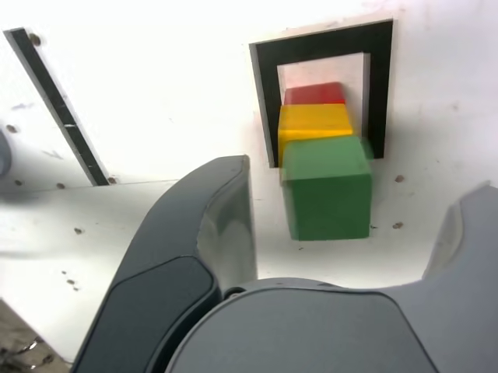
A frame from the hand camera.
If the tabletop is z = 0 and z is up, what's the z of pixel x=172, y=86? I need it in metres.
Around 0.000 metres
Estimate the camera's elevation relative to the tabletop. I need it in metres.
Around 0.236 metres
